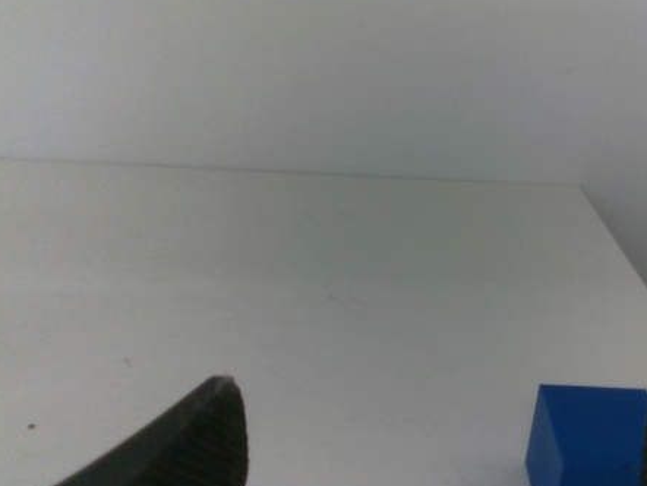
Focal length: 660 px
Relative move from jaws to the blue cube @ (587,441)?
Right by 63 mm, then down by 98 mm, then forward by 125 mm

